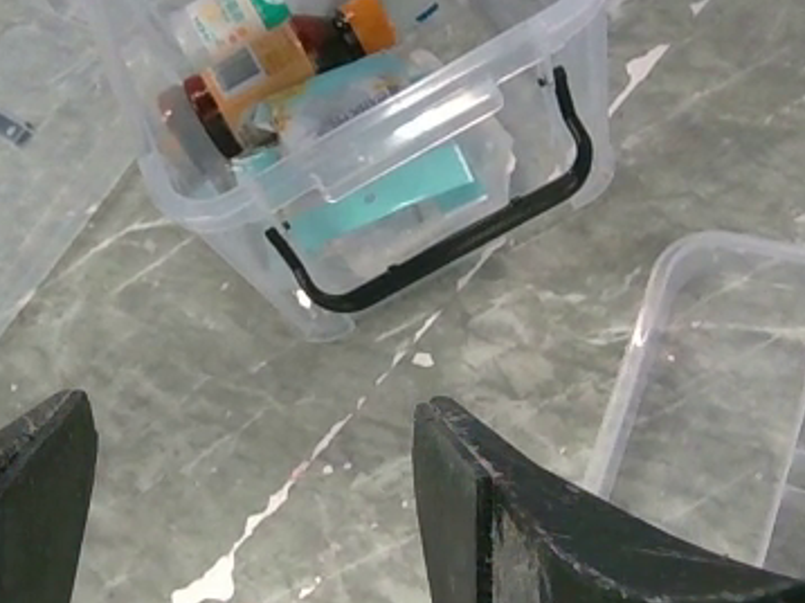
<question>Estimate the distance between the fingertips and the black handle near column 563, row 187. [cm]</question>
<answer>About 18.4 cm.</answer>
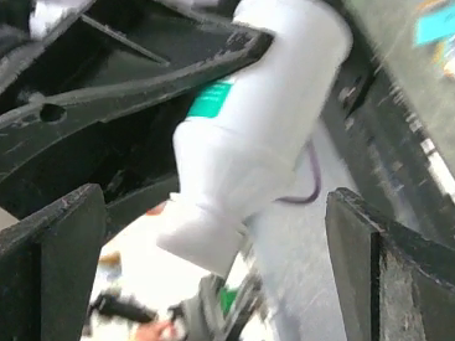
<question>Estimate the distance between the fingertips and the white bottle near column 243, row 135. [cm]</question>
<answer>About 1.7 cm.</answer>
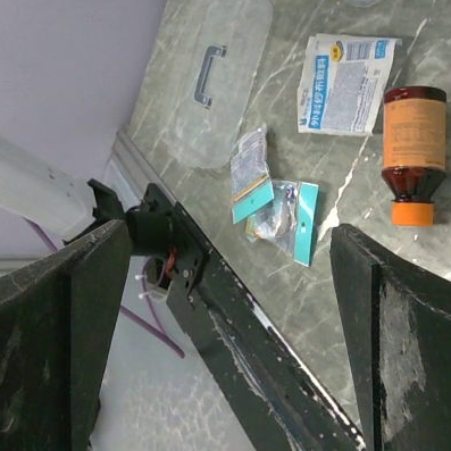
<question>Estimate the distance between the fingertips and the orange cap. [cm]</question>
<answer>About 20.2 cm.</answer>
